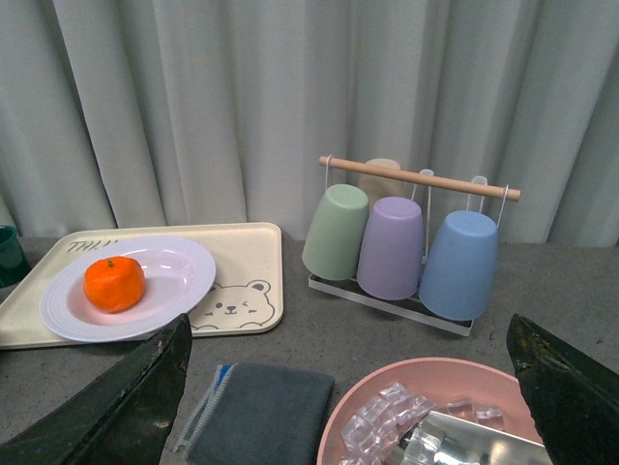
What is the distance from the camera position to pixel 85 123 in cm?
59.8

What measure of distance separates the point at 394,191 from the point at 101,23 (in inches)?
17.59

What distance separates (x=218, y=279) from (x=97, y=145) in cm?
27.4

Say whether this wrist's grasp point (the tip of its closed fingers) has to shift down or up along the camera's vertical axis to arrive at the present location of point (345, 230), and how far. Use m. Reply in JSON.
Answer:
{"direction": "up", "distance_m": 0.031}

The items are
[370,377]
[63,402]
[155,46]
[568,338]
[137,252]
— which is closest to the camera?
[370,377]

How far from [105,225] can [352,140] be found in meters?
0.46

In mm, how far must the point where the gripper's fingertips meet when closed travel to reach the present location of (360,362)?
373

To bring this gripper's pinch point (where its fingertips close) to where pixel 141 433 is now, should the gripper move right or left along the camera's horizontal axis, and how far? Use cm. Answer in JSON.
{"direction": "left", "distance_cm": 4.2}

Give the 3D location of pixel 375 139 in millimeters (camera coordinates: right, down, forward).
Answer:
(105, -156, 617)

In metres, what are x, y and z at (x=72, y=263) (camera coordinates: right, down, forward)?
(-0.354, 0.038, 0.569)

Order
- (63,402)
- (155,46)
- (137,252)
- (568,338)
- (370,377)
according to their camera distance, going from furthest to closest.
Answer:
1. (137,252)
2. (155,46)
3. (568,338)
4. (63,402)
5. (370,377)

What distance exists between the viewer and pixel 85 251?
2.125ft

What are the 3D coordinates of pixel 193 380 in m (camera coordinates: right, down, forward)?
(-0.130, 0.160, 0.429)

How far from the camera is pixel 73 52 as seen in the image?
0.51m

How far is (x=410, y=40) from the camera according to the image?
0.52 meters

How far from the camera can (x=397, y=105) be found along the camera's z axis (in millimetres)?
571

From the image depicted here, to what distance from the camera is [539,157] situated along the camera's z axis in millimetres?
617

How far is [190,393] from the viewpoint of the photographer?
41.5 centimetres

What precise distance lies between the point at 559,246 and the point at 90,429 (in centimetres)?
77.5

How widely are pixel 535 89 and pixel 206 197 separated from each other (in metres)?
0.55

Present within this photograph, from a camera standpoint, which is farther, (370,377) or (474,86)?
(474,86)

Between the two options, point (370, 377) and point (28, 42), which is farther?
point (28, 42)

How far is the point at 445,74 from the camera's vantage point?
1.915 feet

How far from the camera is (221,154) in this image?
24.46 inches

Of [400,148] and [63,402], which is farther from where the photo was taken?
[400,148]

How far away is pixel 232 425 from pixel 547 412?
0.34 meters

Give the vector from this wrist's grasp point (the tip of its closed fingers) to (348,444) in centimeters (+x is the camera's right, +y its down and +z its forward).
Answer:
(2.3, 14.1, 20.2)
